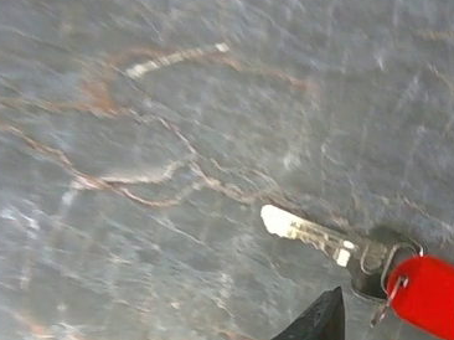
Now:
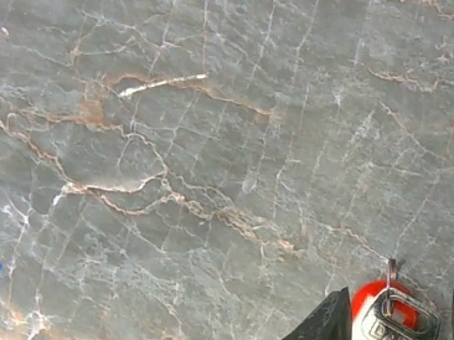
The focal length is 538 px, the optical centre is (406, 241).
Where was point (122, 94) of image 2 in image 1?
[130, 73]
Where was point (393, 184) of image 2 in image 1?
[448, 147]
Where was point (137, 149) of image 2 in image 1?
[156, 133]
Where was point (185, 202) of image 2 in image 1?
[221, 187]
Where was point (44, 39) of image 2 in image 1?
[23, 14]
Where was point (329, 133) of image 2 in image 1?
[373, 99]
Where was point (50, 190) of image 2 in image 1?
[58, 188]
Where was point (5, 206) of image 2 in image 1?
[5, 211]
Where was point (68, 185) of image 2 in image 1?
[80, 180]
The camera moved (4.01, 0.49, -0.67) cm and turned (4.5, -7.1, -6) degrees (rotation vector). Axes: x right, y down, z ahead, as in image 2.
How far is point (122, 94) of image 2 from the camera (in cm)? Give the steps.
In image 1: (130, 73)
Lens distortion: small
Corrected for the turn = (130, 73) rotated by (-4.5, 7.1, 6) degrees = (230, 103)
Disparity in x = 230 - 122 = 108 px
Pixels from centre = 230 - 406 = -176 px
Depth = (focal length * move right - pixels from centre * move ahead) / disparity = (538 * 4.01 - (-176) * (-0.67)) / 108 = (2157.38 - 117.92) / 108 = 2039.46 / 108 = 18.9 cm
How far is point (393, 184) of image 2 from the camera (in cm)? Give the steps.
In image 1: (448, 147)
Lens distortion: small
Corrected for the turn = (448, 147) rotated by (-4.5, 7.1, 6) degrees = (523, 197)
Disparity in x = 523 - 393 = 130 px
Pixels from centre = 523 - 406 = 117 px
Depth = (focal length * move right - pixels from centre * move ahead) / disparity = (538 * 4.01 - 117 * (-0.67)) / 130 = (2157.38 - (-78.39)) / 130 = 2235.77 / 130 = 17.2 cm
